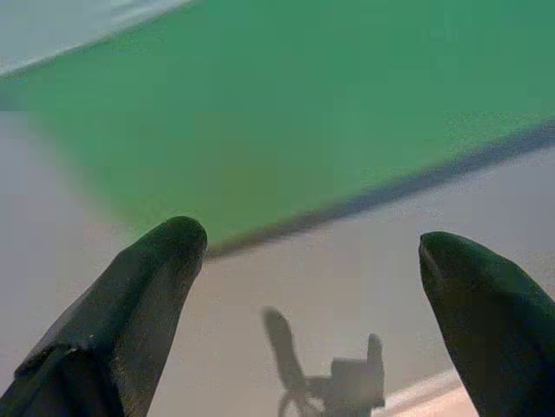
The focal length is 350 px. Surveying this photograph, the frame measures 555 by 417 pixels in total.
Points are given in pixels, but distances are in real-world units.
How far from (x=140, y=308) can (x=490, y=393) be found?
2.84 inches

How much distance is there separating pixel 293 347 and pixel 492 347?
0.173 meters

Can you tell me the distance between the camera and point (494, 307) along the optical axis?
0.068m

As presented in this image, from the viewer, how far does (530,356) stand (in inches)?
2.36

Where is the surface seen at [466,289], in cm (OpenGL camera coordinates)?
(4.1, -1.8, -7.8)

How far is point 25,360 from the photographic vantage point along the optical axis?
0.061 metres

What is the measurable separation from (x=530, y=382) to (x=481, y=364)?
14 millimetres

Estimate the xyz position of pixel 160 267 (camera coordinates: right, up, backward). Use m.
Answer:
(-0.025, -0.012, -0.074)

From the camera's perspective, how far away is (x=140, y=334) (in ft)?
0.211

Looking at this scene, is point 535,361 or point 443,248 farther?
point 443,248

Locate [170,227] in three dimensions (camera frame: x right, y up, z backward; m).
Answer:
(-0.029, -0.005, -0.095)

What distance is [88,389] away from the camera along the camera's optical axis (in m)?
0.057

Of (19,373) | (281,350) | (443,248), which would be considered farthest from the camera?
(281,350)

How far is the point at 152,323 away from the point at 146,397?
1.6cm

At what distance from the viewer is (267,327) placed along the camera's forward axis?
8.27 inches

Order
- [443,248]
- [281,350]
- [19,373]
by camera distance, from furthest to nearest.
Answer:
[281,350]
[443,248]
[19,373]

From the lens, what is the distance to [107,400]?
6.0 cm

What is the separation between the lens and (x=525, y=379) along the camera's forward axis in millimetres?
62

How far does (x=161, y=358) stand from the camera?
77 mm

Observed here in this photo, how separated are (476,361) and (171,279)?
0.227 feet

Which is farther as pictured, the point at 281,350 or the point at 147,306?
the point at 281,350

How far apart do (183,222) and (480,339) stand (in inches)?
3.06

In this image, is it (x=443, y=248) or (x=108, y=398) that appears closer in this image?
(x=108, y=398)
